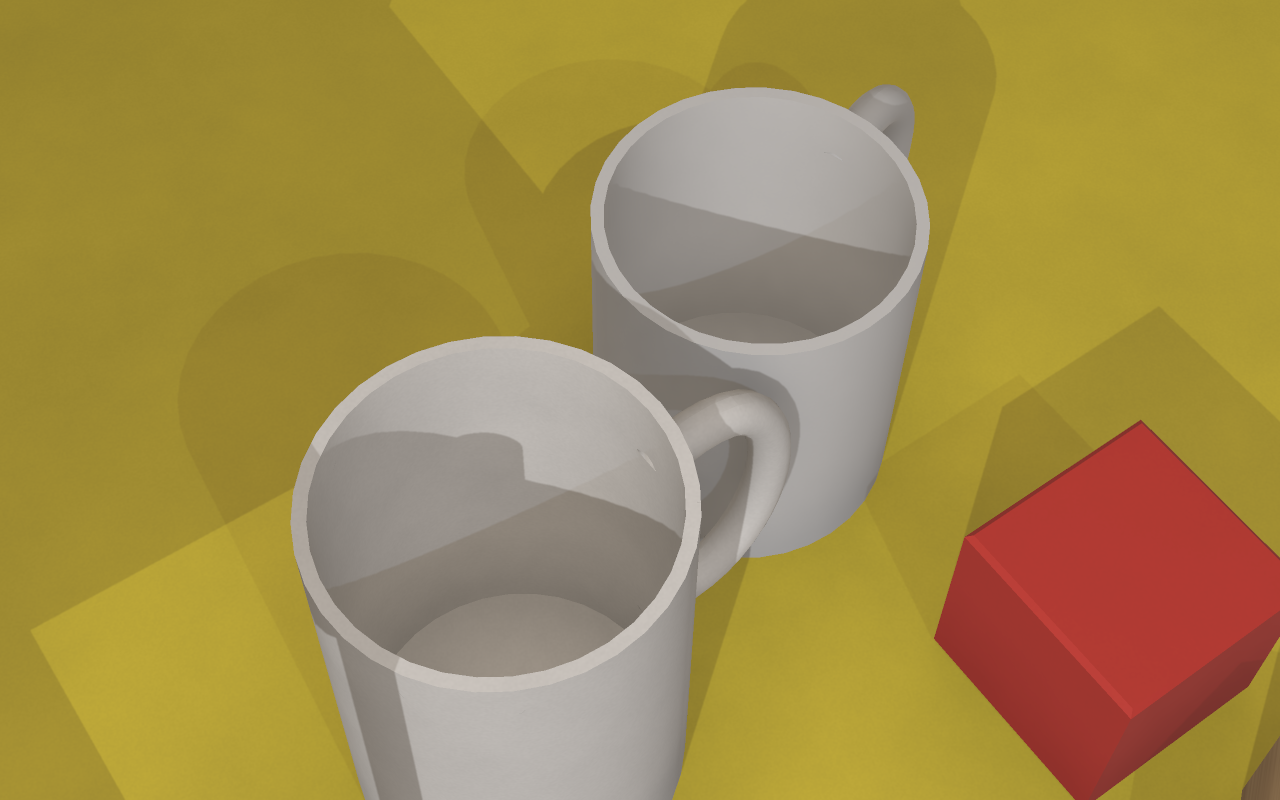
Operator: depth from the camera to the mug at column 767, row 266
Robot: ~52.3 cm.
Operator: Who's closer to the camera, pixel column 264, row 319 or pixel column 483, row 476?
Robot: Pixel column 483, row 476.
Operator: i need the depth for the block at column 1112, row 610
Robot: ~43.6 cm.
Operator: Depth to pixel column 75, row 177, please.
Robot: ~57.0 cm.
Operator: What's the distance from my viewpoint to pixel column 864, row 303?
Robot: ~50.7 cm.
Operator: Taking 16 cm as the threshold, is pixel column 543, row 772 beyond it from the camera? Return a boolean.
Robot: True
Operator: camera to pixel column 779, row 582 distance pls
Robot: ~50.1 cm.
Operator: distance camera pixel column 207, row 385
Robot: ~53.2 cm.
